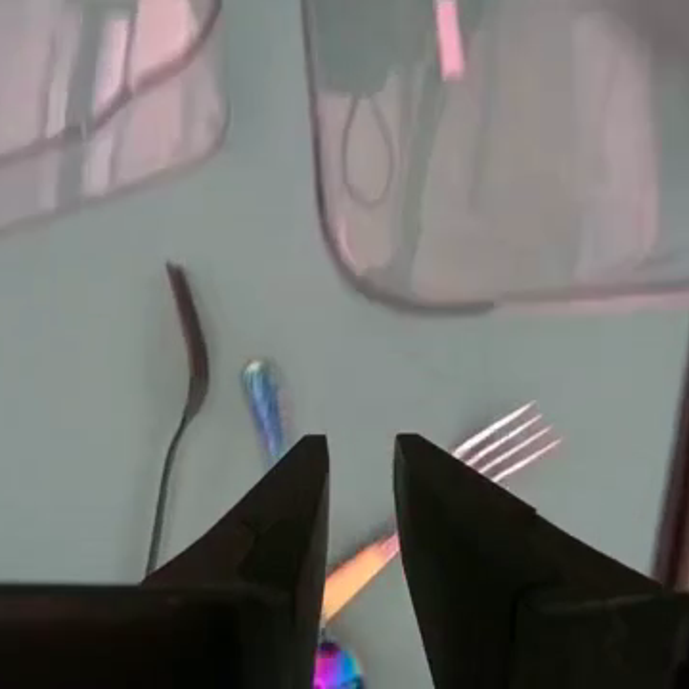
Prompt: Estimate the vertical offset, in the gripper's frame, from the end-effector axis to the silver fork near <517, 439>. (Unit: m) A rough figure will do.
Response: down 0.07 meters

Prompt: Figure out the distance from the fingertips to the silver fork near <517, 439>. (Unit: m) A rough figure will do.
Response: 0.19 meters

